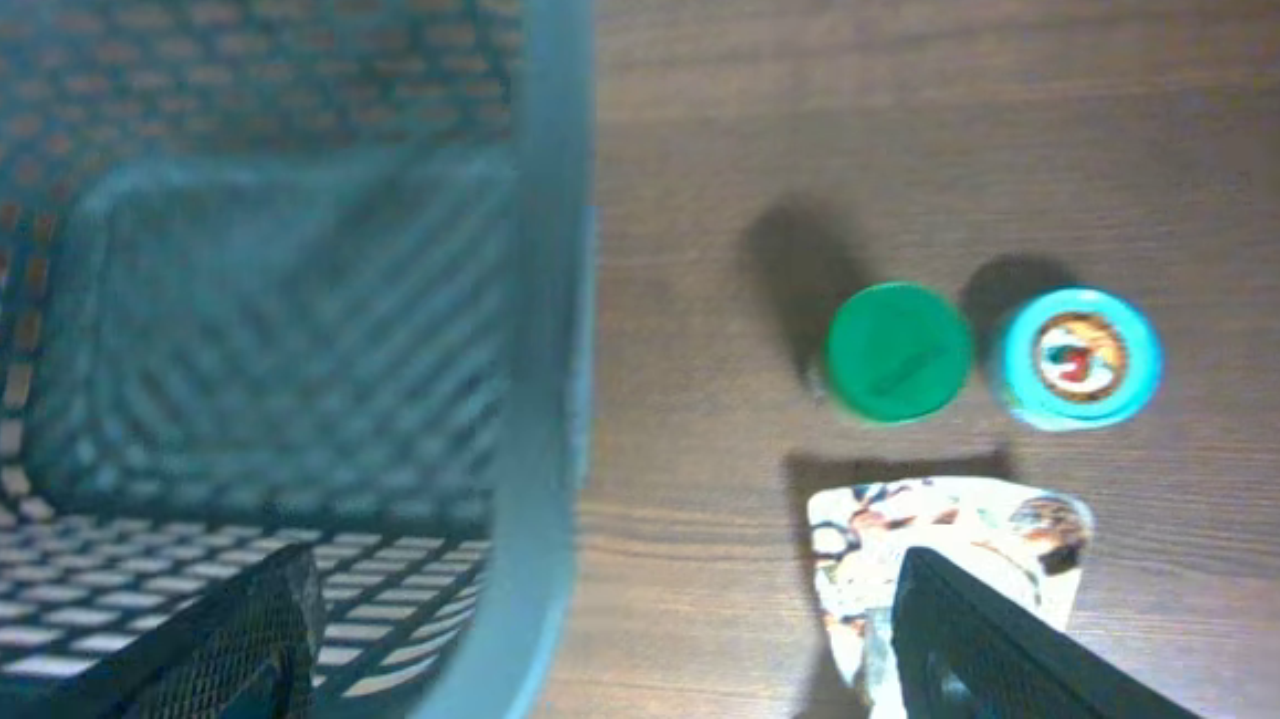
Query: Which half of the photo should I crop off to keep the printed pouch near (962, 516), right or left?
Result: Left.
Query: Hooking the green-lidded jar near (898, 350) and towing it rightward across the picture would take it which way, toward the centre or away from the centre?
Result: Away from the centre.
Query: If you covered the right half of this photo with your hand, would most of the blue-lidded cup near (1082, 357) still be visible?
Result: No.
